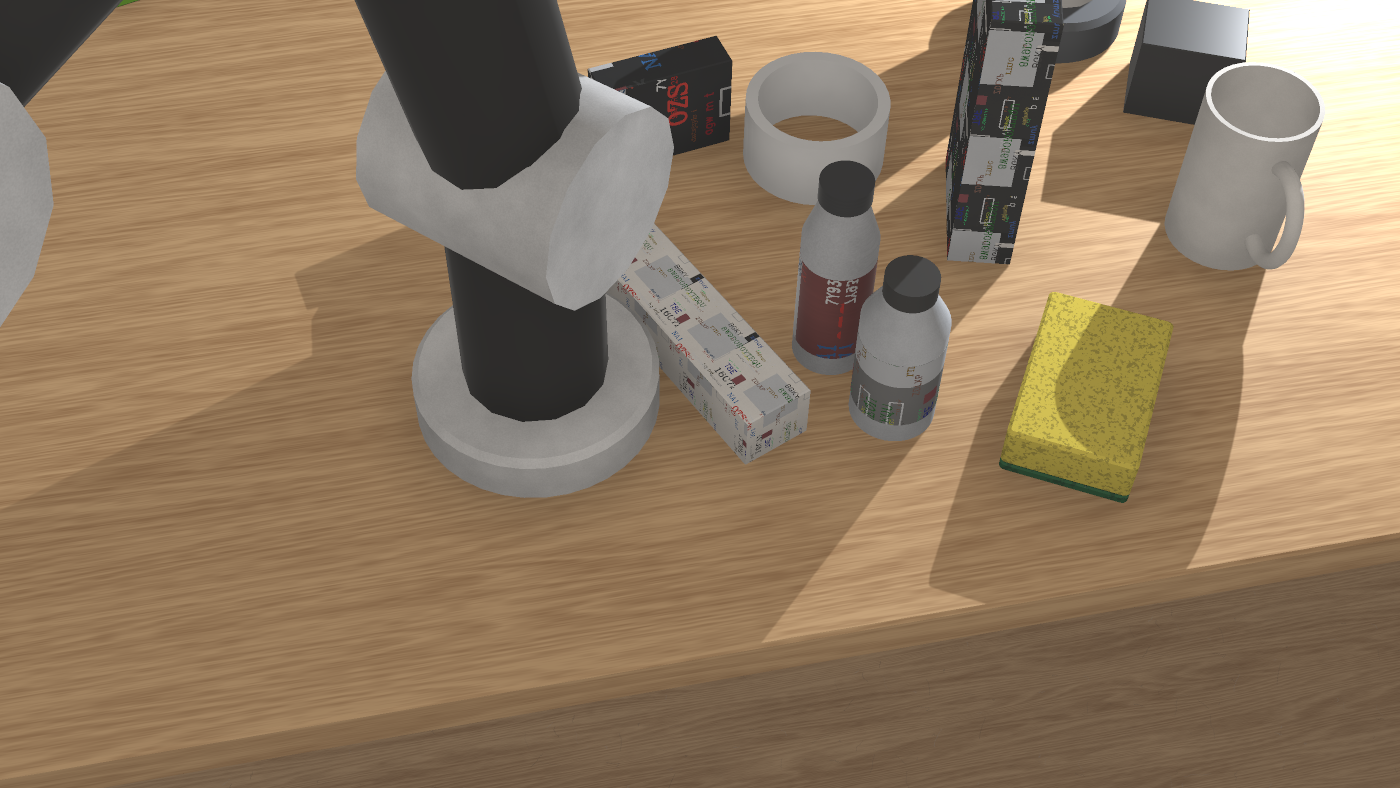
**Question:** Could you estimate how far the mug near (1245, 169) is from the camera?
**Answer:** 101.5 centimetres

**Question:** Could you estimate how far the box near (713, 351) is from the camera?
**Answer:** 98.3 centimetres

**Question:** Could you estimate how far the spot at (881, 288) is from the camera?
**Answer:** 93.9 centimetres

